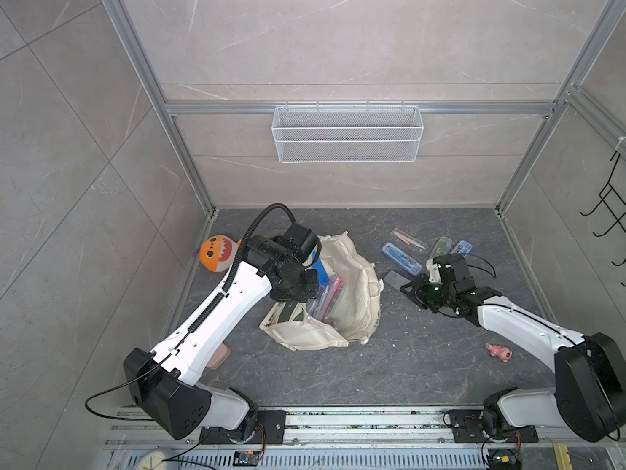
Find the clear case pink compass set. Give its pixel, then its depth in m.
(412, 241), 1.116 m
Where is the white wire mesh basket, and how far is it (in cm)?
(299, 137), 102.4 cm
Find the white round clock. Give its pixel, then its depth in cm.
(154, 457), 67.8 cm
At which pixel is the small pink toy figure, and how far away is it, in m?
(500, 352), 0.842 m
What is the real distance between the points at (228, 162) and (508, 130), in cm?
97.1
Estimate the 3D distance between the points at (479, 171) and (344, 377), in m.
0.856
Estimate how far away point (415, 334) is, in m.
0.905
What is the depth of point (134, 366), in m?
0.404
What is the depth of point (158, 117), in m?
0.933
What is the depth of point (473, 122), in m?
0.993
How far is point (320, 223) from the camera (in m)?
1.182
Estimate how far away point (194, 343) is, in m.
0.421
